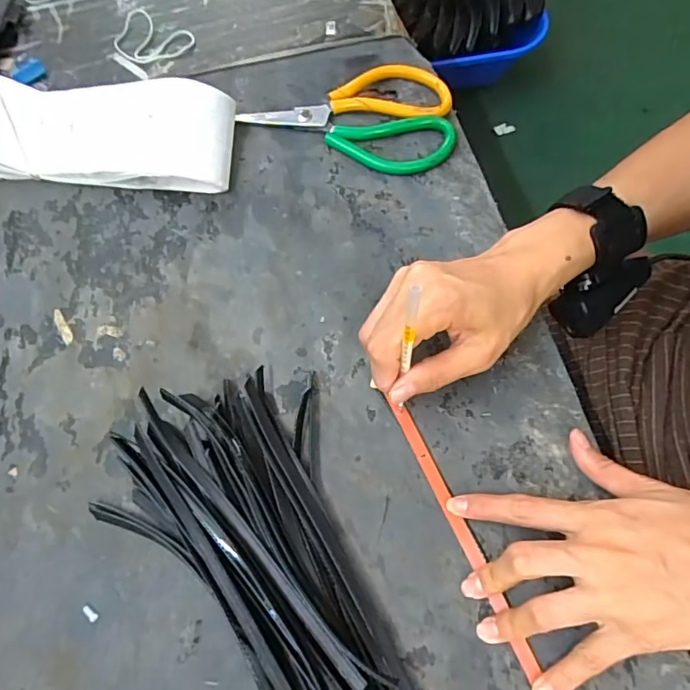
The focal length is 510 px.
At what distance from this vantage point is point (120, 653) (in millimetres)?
295

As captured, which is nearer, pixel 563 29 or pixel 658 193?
pixel 658 193

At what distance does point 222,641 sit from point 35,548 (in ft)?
0.435

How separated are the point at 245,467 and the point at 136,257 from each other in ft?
0.628

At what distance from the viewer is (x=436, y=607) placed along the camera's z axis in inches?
11.74

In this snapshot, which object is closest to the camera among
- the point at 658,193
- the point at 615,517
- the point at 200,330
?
the point at 615,517

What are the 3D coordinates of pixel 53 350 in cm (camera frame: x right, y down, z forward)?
(-21.0, 0.4, 36.7)

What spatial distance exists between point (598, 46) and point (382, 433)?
4.893 feet

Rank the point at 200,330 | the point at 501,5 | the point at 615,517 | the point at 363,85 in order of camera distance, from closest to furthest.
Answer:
the point at 615,517, the point at 200,330, the point at 363,85, the point at 501,5

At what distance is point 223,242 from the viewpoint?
399 mm

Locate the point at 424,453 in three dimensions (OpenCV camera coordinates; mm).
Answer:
(51, 70, 328)

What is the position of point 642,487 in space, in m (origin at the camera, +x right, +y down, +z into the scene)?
(0.169, 0.081, 0.292)

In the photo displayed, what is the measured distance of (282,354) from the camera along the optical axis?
0.362 metres

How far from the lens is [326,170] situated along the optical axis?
418 mm

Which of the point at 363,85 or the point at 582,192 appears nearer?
the point at 582,192

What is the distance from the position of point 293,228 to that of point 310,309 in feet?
0.236

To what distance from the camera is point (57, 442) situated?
0.343 meters

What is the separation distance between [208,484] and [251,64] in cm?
35.0

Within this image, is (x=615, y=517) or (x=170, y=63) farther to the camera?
(x=170, y=63)

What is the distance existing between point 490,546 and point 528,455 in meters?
0.062

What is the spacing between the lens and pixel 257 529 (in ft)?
0.986

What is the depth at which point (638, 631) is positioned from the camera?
0.835 feet

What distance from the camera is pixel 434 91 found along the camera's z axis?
17.37 inches
